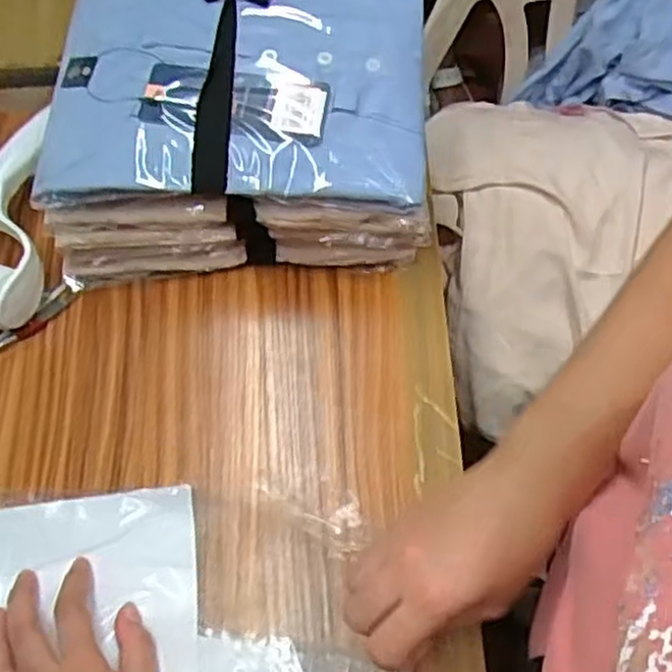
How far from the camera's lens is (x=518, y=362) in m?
0.768

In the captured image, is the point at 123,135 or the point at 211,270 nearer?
the point at 123,135

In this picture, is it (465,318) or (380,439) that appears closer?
(380,439)

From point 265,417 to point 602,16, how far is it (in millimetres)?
682

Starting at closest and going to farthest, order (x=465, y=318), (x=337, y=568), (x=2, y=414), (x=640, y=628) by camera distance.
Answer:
(x=640, y=628)
(x=337, y=568)
(x=2, y=414)
(x=465, y=318)

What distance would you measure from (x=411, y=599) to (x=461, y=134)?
1.931 feet

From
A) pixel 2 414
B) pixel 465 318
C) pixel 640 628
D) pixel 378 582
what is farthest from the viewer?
pixel 465 318

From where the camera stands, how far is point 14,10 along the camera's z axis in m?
0.679

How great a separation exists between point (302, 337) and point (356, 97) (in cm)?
17.0

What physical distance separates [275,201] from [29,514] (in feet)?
0.827

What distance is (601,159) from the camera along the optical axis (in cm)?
77.7

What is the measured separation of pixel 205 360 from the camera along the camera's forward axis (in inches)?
21.15

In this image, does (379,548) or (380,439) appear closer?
(379,548)

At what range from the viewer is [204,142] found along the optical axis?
1.594 ft

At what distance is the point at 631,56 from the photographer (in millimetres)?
883

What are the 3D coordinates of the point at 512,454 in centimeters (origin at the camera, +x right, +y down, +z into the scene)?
(8.9, 6.0, 38.2)

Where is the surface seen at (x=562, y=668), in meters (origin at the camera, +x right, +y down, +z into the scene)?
(0.098, 0.144, 0.332)

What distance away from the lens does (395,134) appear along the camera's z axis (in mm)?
486

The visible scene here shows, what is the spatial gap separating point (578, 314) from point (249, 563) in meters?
0.449

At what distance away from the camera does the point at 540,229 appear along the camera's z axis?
0.755 m

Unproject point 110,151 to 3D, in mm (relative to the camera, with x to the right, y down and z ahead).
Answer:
(-145, -119, 490)

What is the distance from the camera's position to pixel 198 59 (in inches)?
19.84

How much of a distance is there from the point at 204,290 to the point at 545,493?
0.294 meters
